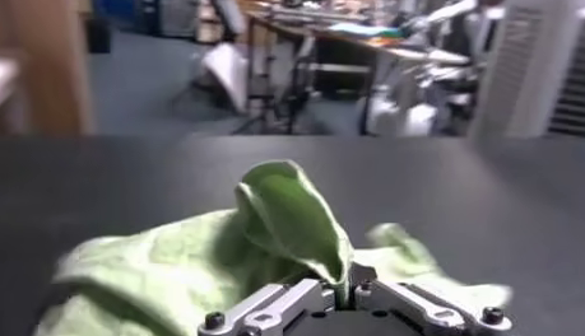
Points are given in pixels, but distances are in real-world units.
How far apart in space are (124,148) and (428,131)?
276.5 centimetres

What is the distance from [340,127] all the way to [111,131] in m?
1.603

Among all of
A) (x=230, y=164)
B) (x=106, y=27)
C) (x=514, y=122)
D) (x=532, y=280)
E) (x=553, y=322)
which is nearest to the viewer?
(x=553, y=322)

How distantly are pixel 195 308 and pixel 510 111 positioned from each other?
1449mm

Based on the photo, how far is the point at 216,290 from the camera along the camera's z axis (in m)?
0.293

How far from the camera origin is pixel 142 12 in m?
6.154

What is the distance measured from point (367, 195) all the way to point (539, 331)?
244 mm

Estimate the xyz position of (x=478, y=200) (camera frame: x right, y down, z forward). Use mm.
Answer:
(246, 43, 534)

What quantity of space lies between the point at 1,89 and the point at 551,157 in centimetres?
105.3

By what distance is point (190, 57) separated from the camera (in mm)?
4971

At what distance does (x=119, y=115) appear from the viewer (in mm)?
3043

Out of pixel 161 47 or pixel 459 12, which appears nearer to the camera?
pixel 459 12

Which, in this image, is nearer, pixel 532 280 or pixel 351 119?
pixel 532 280

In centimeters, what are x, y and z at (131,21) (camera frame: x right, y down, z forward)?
(-247.8, -228.2, 670.8)

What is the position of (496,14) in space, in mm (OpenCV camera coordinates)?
(984, -740, 1946)

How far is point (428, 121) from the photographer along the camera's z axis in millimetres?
2995

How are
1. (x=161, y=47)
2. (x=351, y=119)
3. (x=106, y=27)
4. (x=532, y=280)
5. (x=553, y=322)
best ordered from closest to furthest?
(x=553, y=322)
(x=532, y=280)
(x=351, y=119)
(x=106, y=27)
(x=161, y=47)

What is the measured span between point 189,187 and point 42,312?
21.1 centimetres

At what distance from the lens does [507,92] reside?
1.443m

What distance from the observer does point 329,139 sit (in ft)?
2.216

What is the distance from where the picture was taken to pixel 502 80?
148.5cm

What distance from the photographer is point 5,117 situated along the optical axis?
41.82 inches

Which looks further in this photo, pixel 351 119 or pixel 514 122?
pixel 351 119
